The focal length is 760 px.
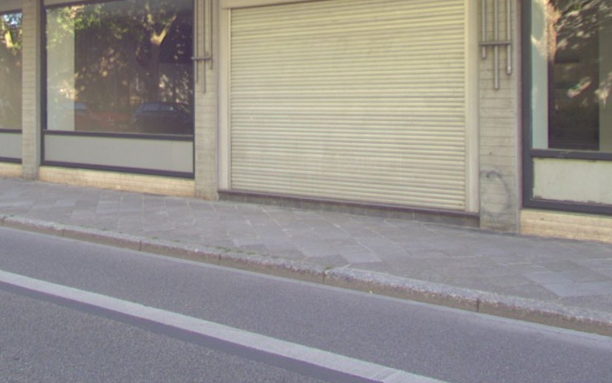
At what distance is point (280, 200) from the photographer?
32.6 feet

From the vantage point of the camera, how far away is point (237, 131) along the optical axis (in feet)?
33.7

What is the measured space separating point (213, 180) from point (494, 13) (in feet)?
14.0

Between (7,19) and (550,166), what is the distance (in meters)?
10.1

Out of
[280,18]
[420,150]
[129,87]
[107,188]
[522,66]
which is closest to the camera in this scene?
[522,66]

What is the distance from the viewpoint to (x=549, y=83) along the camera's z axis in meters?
8.68

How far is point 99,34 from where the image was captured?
1862cm

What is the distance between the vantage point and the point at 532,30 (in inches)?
320

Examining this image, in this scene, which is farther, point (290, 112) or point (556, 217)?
point (290, 112)

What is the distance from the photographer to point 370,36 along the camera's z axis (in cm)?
910

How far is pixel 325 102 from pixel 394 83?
3.09 feet

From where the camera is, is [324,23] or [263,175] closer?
[324,23]

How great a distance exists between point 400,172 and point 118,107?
12.0m

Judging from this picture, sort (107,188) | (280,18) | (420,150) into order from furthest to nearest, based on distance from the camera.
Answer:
(107,188) → (280,18) → (420,150)

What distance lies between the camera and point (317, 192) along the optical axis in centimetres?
973

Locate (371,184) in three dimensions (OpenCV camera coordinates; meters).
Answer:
(0.75, -0.10, 9.31)

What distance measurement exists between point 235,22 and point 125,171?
2986mm

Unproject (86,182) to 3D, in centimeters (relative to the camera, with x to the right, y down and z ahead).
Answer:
(-353, -12, 1195)

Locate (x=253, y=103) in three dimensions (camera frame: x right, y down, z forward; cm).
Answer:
(-69, -113, 1005)

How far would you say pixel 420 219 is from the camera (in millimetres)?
8934

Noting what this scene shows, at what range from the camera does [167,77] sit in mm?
20867

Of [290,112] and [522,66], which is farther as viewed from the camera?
[290,112]

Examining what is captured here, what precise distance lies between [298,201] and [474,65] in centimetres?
274
